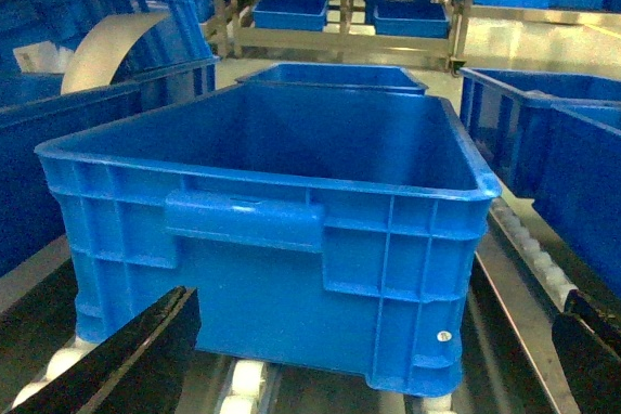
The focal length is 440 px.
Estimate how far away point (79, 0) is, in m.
0.694
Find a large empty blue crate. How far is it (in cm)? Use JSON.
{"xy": [269, 279], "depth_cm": 31.6}
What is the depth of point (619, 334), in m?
0.082
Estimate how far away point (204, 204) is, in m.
0.284
